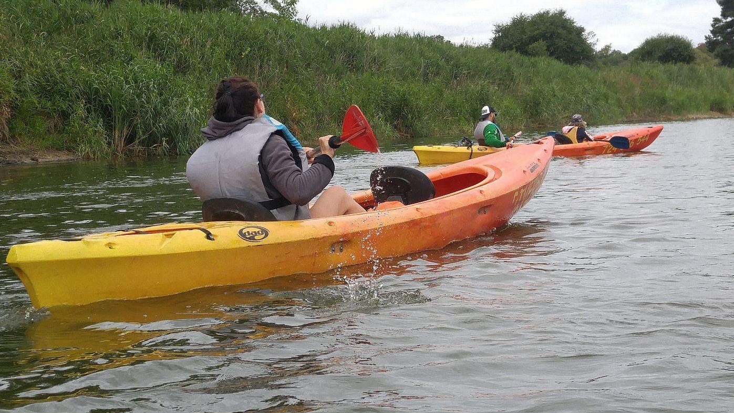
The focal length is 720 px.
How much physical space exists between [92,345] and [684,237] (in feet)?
13.3

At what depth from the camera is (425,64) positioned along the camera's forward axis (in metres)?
21.3

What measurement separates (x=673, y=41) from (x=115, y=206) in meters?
46.7

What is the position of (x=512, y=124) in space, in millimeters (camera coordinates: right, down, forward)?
(4371, -2454, 21531)

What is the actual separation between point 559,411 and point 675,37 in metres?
50.0

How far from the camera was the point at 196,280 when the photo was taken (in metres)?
3.76

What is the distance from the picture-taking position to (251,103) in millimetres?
3842

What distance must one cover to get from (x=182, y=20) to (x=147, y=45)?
101 centimetres

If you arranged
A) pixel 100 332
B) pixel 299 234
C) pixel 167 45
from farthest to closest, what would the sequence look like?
pixel 167 45 > pixel 299 234 > pixel 100 332

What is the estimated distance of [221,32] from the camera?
51.8 feet

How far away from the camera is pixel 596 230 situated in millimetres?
5570

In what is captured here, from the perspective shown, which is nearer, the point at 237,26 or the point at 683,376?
the point at 683,376

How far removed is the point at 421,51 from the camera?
22000mm

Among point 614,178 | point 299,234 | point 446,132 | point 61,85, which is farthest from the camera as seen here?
point 446,132

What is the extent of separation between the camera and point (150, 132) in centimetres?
1229

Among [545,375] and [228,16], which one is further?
[228,16]

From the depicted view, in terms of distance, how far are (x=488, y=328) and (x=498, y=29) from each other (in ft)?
135

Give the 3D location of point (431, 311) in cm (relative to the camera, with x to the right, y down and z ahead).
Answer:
(31, 51, 347)

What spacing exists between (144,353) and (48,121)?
10472 mm

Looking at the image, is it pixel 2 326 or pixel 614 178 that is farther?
pixel 614 178

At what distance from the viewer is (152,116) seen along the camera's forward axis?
12242mm

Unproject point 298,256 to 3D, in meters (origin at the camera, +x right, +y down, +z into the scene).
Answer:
(-0.39, 0.28, 4.11)

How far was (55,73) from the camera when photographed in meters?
12.2
